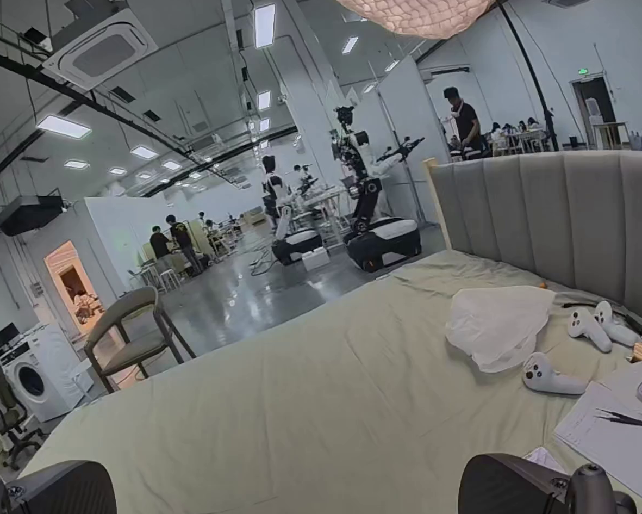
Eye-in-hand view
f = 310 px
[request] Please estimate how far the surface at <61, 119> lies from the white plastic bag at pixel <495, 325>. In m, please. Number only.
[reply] 5.235
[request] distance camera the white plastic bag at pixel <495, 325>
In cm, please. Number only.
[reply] 59.4
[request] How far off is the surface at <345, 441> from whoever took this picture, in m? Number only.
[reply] 0.512
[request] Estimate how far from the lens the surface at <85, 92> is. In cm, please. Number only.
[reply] 346.9
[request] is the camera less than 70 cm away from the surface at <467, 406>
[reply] yes
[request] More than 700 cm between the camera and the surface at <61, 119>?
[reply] no
